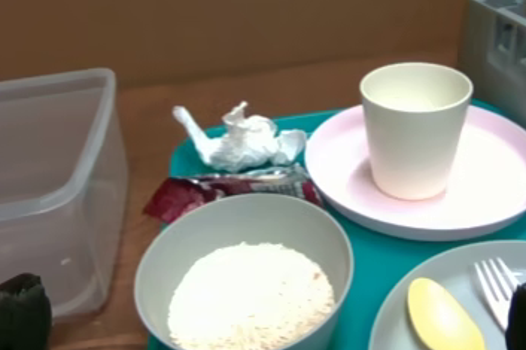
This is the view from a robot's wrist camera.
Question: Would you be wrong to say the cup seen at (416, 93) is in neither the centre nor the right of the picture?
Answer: yes

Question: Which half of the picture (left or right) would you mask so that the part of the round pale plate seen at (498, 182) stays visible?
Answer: left

